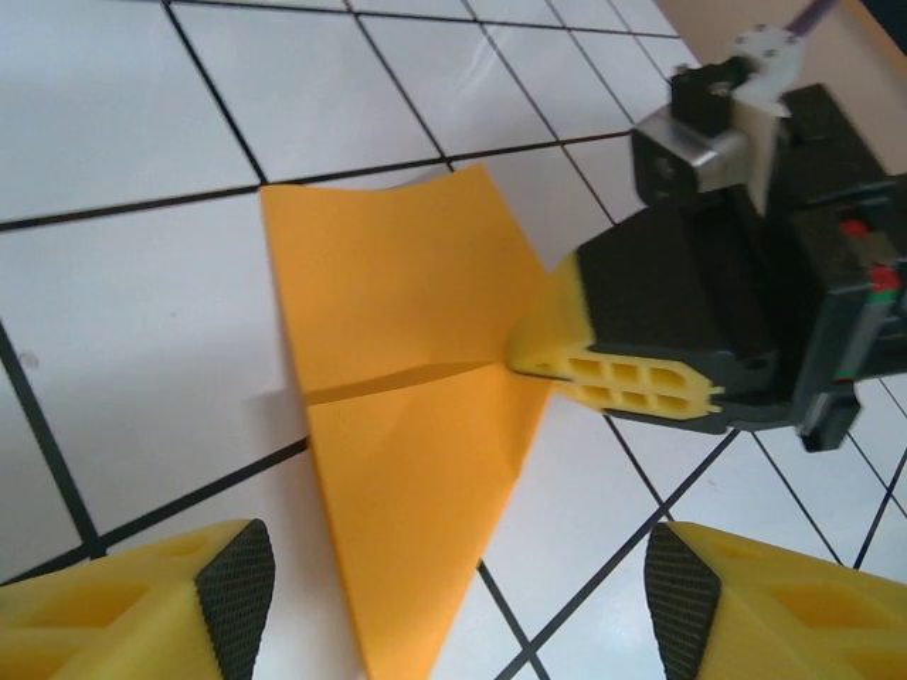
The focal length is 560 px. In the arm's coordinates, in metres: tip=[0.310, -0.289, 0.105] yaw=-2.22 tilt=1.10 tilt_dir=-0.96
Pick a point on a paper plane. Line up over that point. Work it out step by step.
Paper plane: at (411, 383)
Where the gripper would land: (294, 605)
Offset right in the picture ≈ 0.031 m
Offset up in the picture ≈ 0.077 m
Picture right, in the arm's axes = (cos(yaw), sin(yaw)) = (cos(-2.22), sin(-2.22)) = (-0.605, -0.797)
Picture up, in the arm's axes = (-sin(yaw), cos(yaw)) = (0.797, -0.605)
Move = offset right * picture right + offset up * picture up = 0.031 * (-0.605, -0.797) + 0.077 * (0.797, -0.605) = (0.043, -0.071) m
New position = tip + move = (0.310, -0.289) + (0.043, -0.071) = (0.353, -0.360) m
Length of the move = sqrt(0.043^2 + (-0.071)^2) = 0.083 m
Lined up before the move (within 0.02 m)? 0.083 >= 0.02, so no
